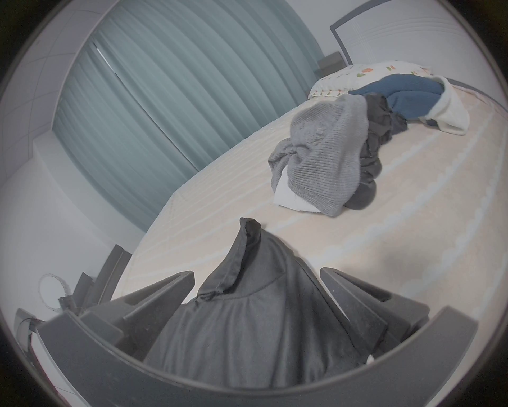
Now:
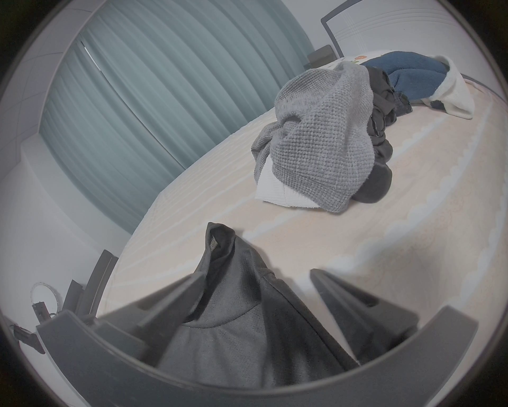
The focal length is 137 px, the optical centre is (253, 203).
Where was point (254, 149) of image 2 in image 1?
[270, 161]
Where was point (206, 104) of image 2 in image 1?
[220, 108]
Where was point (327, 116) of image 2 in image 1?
[327, 152]
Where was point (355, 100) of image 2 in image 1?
[350, 135]
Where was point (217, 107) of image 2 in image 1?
[230, 111]
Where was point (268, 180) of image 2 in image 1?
[284, 190]
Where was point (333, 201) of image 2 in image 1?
[329, 208]
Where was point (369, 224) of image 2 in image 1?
[355, 224]
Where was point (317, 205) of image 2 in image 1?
[318, 210]
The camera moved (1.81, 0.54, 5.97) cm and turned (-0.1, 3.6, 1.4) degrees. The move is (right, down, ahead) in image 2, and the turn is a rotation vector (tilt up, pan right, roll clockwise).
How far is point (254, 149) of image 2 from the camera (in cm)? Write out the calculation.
Same point in image 1: (270, 161)
Lens distortion: small
With the camera's turn undone = (270, 161) rotated by (0.1, -3.6, -1.4) degrees = (260, 161)
Shift in y = 161 - 149 = 12 px
Pixels from centre = 161 - 203 = -42 px
Depth = (focal length * move down - pixels from centre * move ahead) / shift = (137 * 0.54 - (-42) * 5.97) / 12 = (73.98 - (-250.74)) / 12 = 324.72 / 12 = 27.1 cm
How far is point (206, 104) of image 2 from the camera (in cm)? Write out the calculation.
Same point in image 1: (220, 108)
Lens distortion: too large to triangulate
Depth: about 101.0 cm
